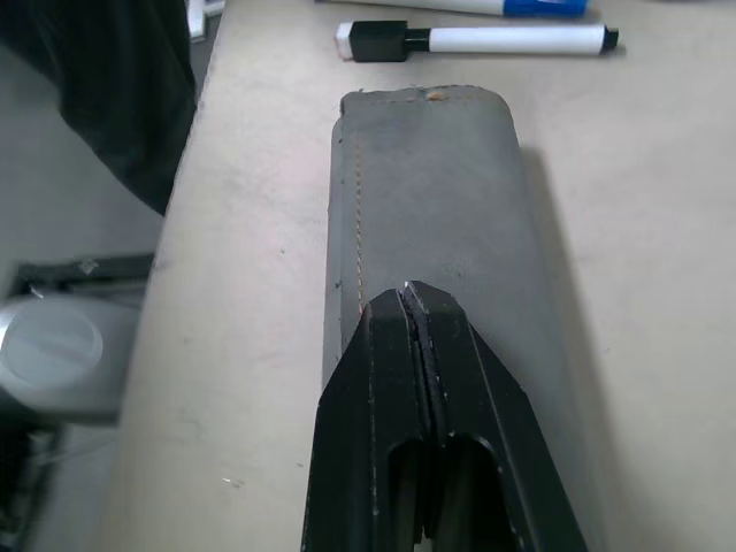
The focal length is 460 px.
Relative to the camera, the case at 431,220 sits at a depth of 4.5 inches.
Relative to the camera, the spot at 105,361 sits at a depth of 11.4 inches.
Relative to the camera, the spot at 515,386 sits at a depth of 2.5 inches.
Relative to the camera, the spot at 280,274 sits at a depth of 6.0 inches.
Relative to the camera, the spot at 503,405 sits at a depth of 2.4 inches.
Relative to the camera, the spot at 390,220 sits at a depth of 4.6 inches.
